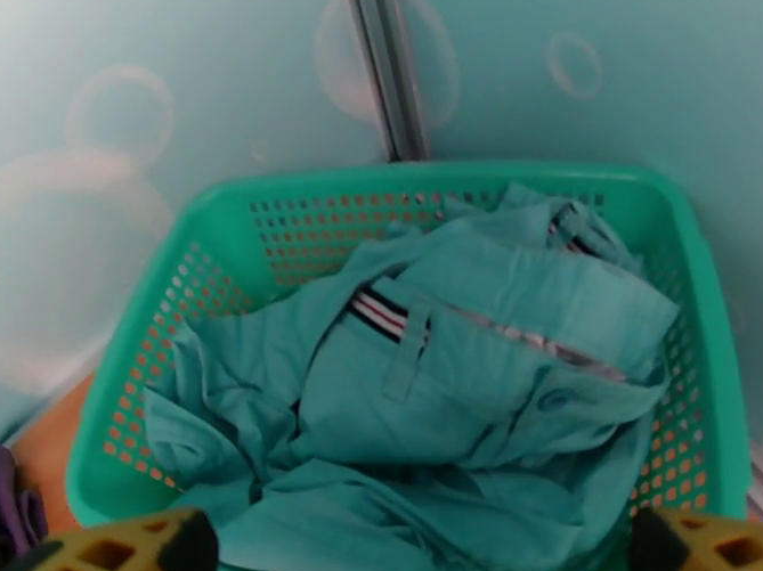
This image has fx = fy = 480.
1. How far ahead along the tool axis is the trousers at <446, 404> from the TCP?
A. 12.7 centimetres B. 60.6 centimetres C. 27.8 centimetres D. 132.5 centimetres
A
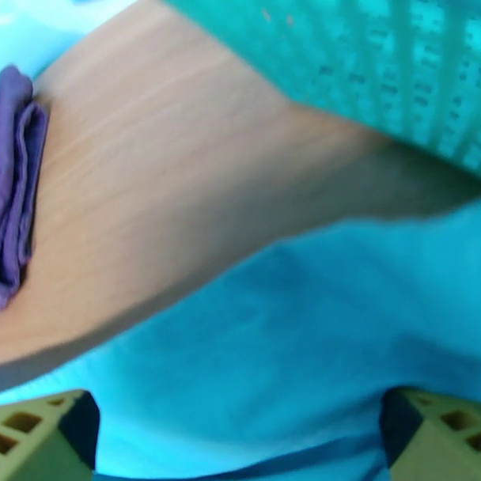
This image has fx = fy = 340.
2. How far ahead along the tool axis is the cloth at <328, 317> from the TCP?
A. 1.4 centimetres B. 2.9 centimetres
B
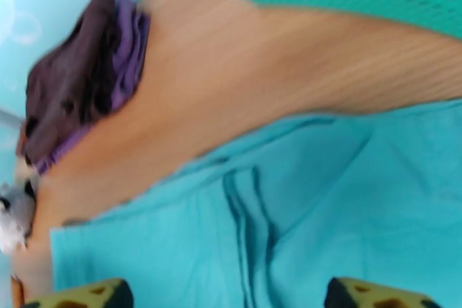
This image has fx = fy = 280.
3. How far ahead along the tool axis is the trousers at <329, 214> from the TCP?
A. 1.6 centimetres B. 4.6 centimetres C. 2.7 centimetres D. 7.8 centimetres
D
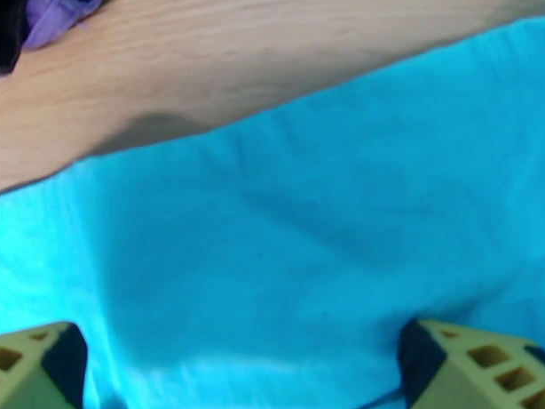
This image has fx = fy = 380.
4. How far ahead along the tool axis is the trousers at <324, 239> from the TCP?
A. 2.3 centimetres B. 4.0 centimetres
A
